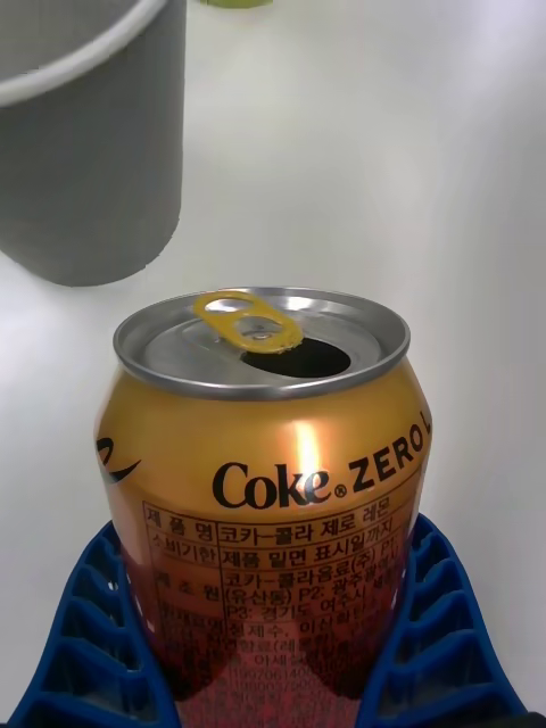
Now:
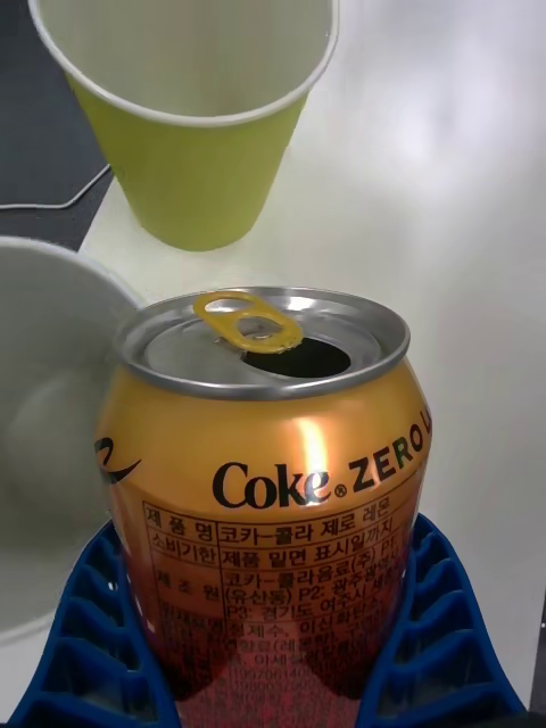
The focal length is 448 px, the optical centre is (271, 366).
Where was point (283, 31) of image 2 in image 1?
out of view
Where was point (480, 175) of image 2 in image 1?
out of view
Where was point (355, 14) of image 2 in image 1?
out of view
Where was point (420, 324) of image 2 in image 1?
[479, 119]
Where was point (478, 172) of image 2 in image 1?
out of view
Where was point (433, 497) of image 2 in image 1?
[485, 308]
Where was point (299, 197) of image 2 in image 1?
out of view
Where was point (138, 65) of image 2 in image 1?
out of view
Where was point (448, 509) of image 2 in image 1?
[502, 322]
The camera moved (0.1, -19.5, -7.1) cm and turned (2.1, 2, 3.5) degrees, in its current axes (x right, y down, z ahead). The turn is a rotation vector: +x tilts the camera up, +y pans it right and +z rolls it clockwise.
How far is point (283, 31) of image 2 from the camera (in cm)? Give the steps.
Match in image 1: out of view, so can't triangulate
Estimated depth ≈ 38.4 cm
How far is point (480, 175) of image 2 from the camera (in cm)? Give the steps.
Match in image 1: out of view, so can't triangulate
Estimated depth ≈ 59.5 cm
